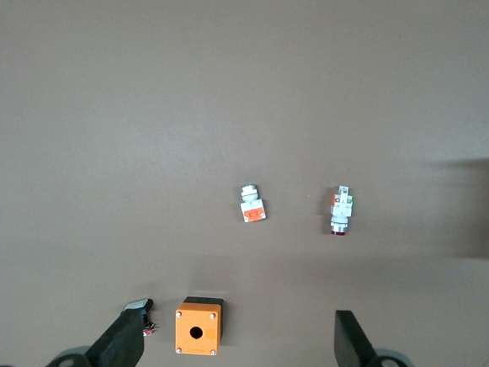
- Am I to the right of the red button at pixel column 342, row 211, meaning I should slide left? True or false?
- false
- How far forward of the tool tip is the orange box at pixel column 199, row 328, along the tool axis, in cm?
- Along the gripper's pointing direction, the orange box at pixel column 199, row 328 lies ahead of the fingertips by 38 cm.
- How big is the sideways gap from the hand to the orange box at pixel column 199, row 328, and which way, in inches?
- Lining my fingers up with the orange box at pixel column 199, row 328 takes a sideways move of 4 in to the left.
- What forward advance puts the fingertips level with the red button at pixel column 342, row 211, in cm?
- Depth-wise, along the approach, the red button at pixel column 342, row 211 lies in front of the fingers by 38 cm.
